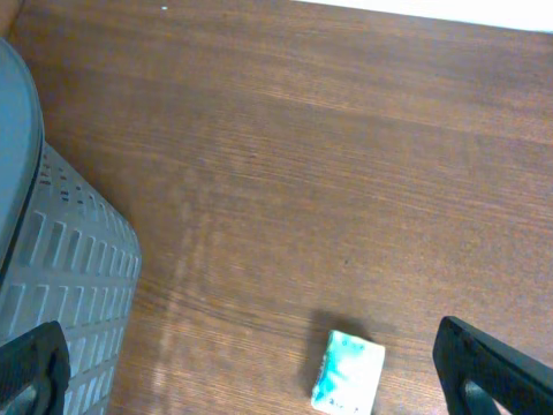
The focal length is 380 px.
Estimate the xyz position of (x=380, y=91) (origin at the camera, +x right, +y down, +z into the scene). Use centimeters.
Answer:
(12.6, -14.1, 46.1)

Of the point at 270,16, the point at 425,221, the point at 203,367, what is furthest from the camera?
the point at 270,16

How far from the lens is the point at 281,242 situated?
1.367ft

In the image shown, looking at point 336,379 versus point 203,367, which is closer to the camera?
point 336,379

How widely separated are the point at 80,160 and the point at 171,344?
249 millimetres

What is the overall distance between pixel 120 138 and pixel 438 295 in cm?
40.8

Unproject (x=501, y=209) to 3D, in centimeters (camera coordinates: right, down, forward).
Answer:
(24.5, 0.2, 42.0)

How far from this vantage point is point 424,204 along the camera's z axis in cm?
42.4

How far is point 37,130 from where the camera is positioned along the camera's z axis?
15.4 cm

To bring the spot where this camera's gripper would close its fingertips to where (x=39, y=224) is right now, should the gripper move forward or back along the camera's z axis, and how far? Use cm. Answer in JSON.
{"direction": "forward", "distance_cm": 9.5}

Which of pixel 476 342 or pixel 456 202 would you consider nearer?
pixel 476 342

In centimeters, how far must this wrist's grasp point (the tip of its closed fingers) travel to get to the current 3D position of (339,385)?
29.4

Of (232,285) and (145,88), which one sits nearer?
(232,285)

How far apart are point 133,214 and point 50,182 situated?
234mm

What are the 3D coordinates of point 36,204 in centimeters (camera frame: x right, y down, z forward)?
(-12.3, -0.1, 18.4)

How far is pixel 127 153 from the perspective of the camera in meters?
0.45

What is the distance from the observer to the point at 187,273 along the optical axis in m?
0.41

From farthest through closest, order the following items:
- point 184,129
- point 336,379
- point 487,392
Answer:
point 184,129 > point 336,379 > point 487,392

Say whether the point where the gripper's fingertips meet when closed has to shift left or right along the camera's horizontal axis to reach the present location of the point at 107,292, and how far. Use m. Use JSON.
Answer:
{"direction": "left", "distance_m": 0.137}

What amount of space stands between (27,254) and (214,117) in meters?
0.31

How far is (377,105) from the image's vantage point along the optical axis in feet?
1.50

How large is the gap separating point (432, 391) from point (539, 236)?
7.84 inches

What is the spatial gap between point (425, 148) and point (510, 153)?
94mm

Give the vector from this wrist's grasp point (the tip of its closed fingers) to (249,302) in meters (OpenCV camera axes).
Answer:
(-0.023, 0.068, 0.306)

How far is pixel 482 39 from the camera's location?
0.47 meters

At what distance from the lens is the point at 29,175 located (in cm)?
15.0

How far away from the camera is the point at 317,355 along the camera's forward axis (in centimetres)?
38.5
